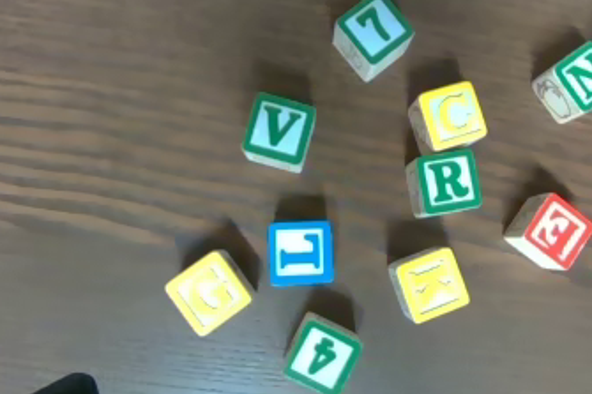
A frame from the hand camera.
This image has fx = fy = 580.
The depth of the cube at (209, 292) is 27.0 cm.
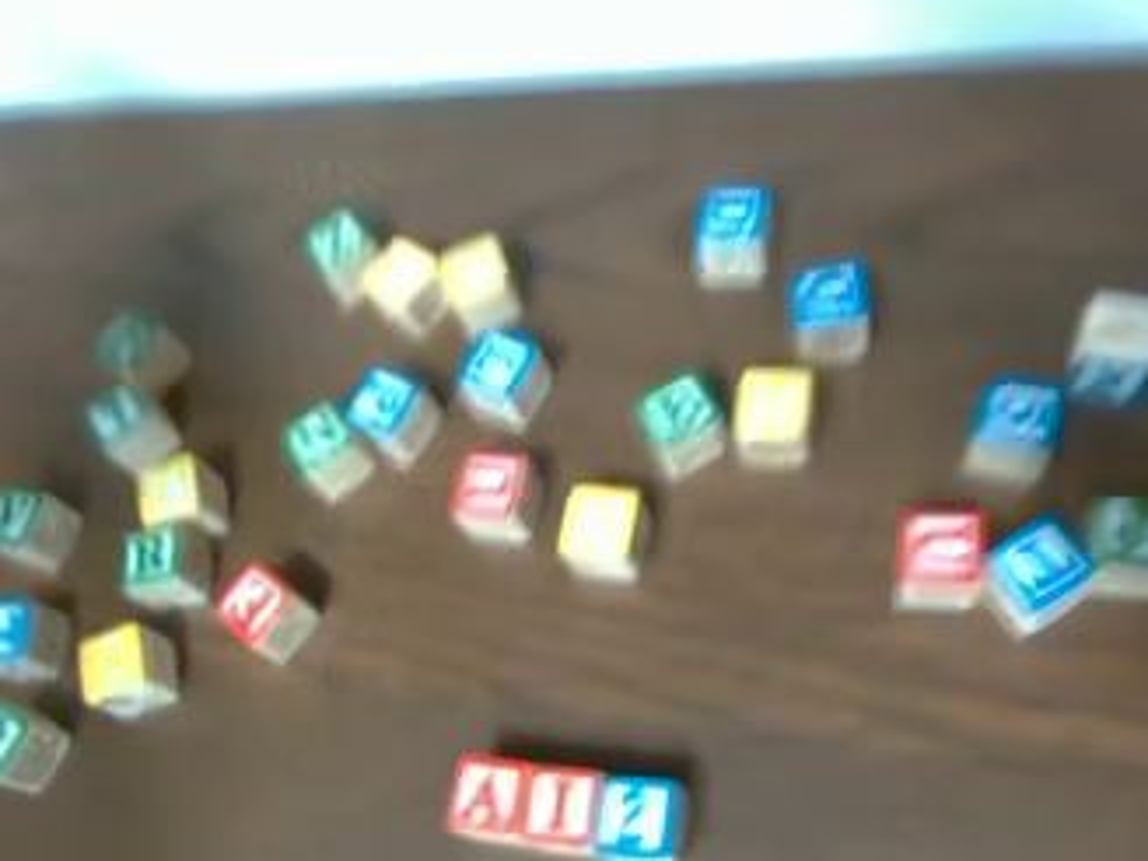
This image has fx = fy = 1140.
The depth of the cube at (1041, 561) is 43.4 cm.
